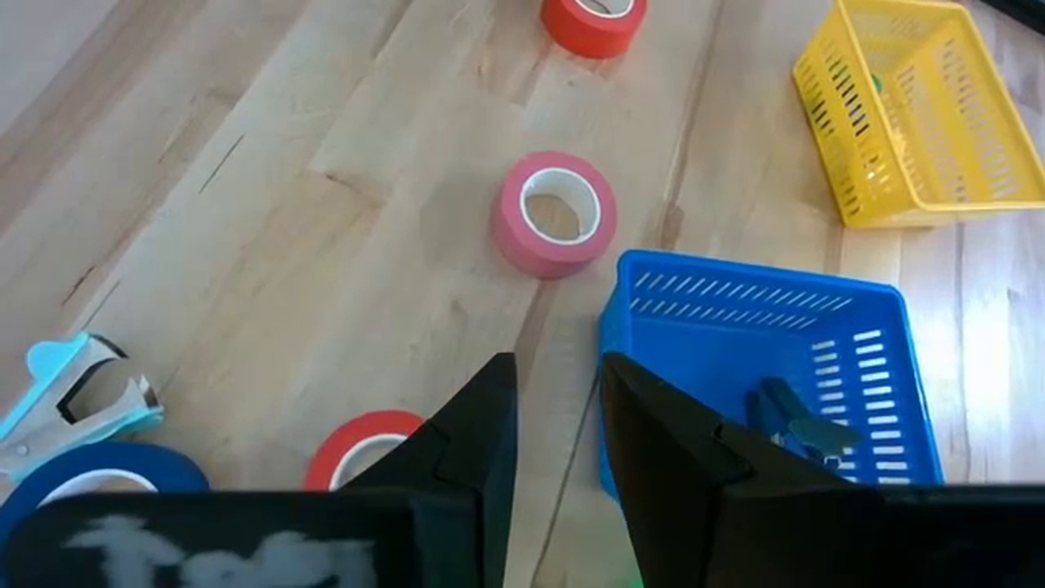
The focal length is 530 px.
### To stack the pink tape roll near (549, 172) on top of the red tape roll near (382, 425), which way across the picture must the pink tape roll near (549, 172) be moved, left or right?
left

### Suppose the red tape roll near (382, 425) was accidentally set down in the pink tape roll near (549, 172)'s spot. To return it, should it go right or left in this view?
left

